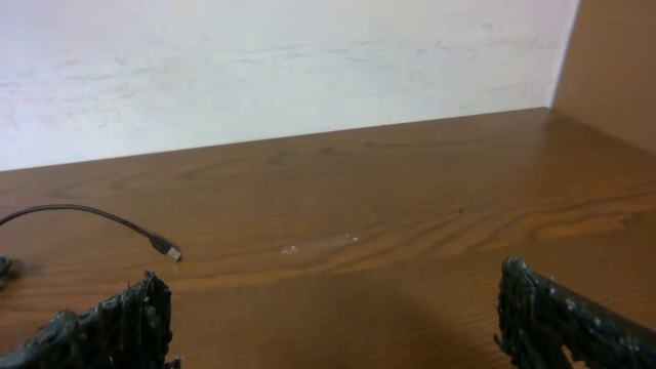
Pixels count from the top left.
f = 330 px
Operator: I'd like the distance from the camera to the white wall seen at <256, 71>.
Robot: Maybe 55 centimeters.
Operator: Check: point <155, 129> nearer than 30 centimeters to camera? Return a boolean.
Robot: False
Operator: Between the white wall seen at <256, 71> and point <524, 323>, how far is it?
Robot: About 54 centimeters apart.
